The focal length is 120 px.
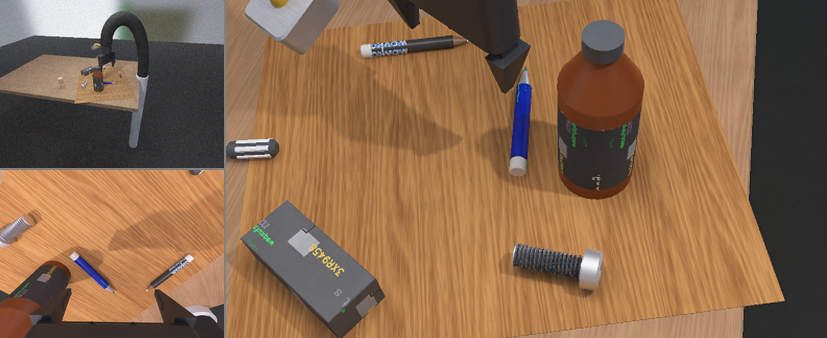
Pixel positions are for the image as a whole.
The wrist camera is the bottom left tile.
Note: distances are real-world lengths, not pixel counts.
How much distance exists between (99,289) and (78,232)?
0.435ft

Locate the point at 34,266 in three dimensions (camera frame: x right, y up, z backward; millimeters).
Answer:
(-158, -25, -242)

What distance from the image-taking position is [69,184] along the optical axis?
0.180 metres

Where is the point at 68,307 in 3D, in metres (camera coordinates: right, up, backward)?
(-0.107, -0.133, -0.293)

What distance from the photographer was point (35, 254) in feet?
0.757

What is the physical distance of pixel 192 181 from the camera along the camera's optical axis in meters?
0.175

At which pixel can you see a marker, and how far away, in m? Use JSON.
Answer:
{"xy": [90, 271], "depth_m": 0.229}

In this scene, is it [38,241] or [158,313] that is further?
[158,313]

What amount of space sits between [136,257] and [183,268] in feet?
0.321

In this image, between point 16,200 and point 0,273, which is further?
point 0,273

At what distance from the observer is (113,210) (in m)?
0.194

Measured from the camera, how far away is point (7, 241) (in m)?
0.198

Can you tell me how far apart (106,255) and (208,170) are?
0.199m

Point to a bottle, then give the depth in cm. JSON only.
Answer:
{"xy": [31, 298], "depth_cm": 15.4}

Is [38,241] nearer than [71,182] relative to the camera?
No

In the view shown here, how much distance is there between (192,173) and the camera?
16.3cm

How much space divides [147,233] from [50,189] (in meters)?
0.171

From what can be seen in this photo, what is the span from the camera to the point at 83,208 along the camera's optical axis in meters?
0.193

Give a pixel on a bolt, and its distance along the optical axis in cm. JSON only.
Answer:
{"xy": [15, 230], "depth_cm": 18.6}

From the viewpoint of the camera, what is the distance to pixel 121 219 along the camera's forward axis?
0.655ft
